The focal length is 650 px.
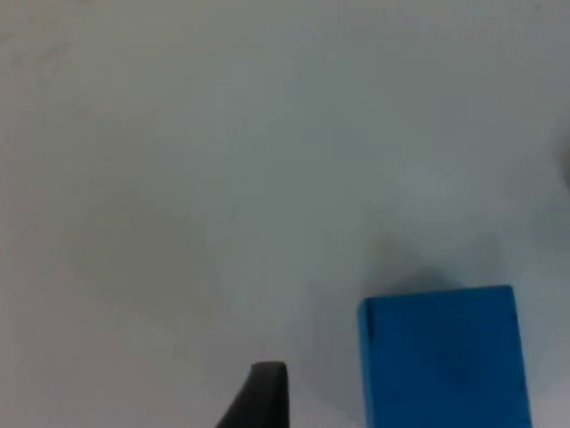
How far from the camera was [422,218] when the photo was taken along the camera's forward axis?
26.1 cm

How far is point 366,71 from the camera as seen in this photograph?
0.277 meters

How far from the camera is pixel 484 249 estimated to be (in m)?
0.257

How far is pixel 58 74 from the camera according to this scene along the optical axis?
28.3cm

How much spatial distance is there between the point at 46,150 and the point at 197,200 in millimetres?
67

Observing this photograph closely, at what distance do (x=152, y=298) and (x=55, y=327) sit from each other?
0.125ft

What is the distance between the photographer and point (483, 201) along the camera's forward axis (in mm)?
262

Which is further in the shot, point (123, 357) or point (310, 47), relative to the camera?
point (310, 47)

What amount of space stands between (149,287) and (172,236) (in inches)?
0.87

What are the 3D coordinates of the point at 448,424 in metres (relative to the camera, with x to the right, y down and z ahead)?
(0.051, 0.066, 0.203)

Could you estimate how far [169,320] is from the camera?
255mm

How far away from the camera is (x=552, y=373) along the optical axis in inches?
9.66

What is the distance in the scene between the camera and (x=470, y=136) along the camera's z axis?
0.268 m

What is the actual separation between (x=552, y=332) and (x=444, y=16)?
0.139 metres

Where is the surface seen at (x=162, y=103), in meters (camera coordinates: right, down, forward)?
(-0.051, -0.046, 0.277)

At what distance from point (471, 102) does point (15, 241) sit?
19.4cm

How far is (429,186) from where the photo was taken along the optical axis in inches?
10.40

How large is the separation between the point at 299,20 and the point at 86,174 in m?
0.111

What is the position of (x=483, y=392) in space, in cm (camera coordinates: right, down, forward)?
(6.2, 5.6, 20.4)
